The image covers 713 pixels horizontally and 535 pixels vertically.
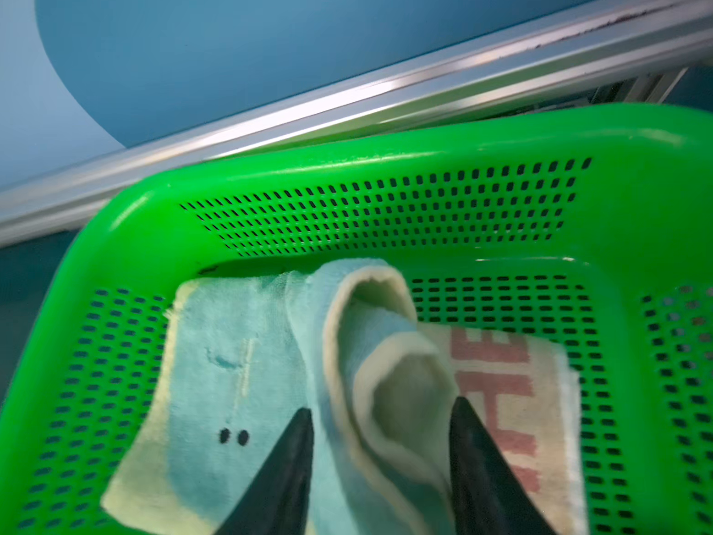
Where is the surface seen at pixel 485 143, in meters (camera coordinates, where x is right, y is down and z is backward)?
(0.058, -0.053, -0.135)

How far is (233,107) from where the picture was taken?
22.5cm

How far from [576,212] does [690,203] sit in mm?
43

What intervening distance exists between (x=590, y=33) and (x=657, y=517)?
8.73 inches

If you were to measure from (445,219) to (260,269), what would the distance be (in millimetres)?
147

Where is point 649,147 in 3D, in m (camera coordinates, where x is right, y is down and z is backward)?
(0.122, -0.046, -0.121)

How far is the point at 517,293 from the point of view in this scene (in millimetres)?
186

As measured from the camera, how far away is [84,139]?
25.2cm

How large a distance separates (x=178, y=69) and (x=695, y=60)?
301 millimetres

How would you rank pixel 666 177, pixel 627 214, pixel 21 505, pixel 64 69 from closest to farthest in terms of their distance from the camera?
pixel 666 177 < pixel 627 214 < pixel 21 505 < pixel 64 69

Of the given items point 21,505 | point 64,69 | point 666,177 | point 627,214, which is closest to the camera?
point 666,177

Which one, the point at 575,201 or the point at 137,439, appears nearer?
the point at 575,201

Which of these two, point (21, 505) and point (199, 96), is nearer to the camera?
point (21, 505)

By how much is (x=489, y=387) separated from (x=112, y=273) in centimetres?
24.1

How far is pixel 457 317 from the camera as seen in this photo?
19.3 centimetres

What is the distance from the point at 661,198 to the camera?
13.2 cm

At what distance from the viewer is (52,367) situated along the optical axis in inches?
7.31

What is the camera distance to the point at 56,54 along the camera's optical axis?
18.8cm

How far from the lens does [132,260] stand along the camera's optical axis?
0.714ft

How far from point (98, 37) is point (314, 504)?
25.2 cm

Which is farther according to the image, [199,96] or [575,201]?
[199,96]

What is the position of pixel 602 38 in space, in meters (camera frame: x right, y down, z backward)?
(0.127, -0.110, -0.147)

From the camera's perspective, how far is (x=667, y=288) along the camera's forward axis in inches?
5.91
